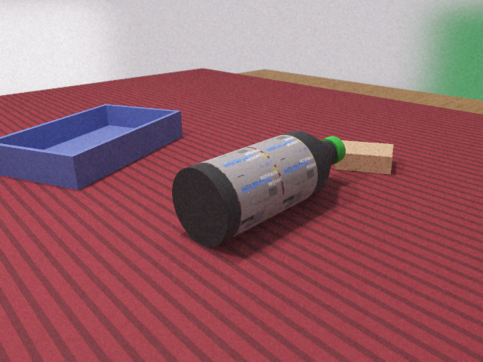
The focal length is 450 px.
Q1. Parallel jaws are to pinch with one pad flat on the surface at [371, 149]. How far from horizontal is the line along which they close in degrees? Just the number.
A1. 90

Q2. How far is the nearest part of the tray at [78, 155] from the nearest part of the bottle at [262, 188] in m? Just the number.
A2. 0.157

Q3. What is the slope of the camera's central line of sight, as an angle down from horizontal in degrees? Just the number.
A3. 22

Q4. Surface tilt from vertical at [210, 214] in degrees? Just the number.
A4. 0

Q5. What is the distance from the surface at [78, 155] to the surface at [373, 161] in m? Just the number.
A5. 0.332

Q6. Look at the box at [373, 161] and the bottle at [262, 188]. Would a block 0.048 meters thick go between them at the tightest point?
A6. No.

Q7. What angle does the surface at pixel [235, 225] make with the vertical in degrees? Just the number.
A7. 16

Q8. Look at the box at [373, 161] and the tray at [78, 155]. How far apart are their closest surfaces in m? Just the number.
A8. 0.242

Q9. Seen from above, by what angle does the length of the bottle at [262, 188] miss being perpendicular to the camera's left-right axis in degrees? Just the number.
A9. 44

